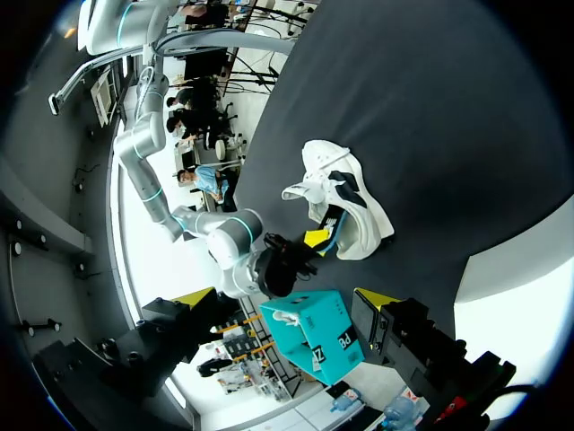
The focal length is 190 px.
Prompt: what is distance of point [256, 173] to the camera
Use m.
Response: The depth is 0.820 meters.

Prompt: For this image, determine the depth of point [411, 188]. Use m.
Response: 0.280 meters.

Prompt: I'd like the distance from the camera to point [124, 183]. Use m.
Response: 2.844 meters.

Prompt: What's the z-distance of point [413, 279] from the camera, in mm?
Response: 306 millimeters from the camera.

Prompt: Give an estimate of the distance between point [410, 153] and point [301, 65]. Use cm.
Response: ~38.5 centimeters

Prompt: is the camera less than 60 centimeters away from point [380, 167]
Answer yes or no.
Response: Yes

